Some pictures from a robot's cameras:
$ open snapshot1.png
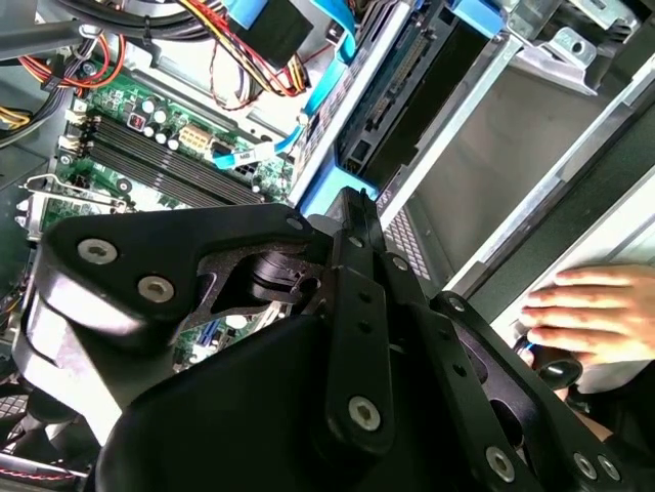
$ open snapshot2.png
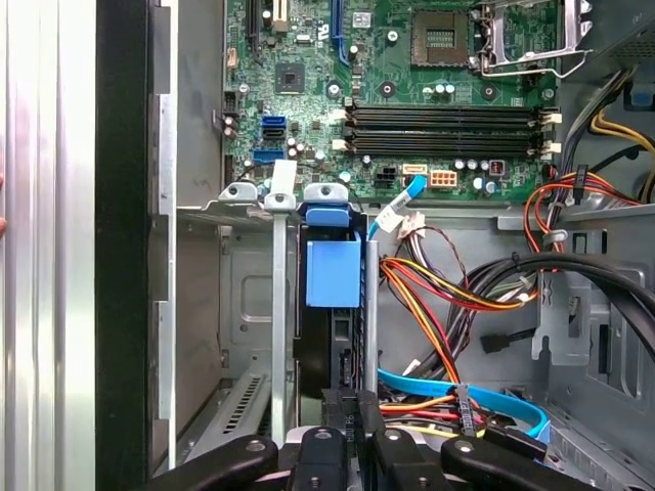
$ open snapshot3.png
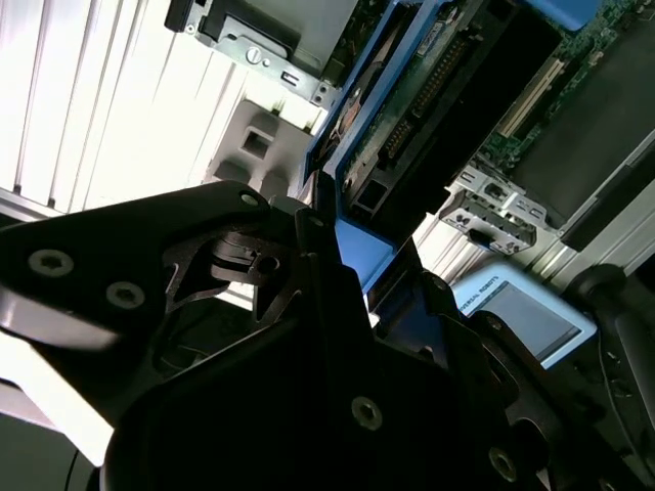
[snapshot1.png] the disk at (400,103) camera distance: 6in.
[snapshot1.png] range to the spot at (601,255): 15in.
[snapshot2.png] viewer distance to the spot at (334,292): 6in.
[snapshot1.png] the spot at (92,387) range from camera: 3in.
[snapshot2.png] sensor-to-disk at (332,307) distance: 6in.
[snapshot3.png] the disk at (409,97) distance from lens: 5in.
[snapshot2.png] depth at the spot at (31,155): 12in.
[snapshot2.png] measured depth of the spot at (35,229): 13in.
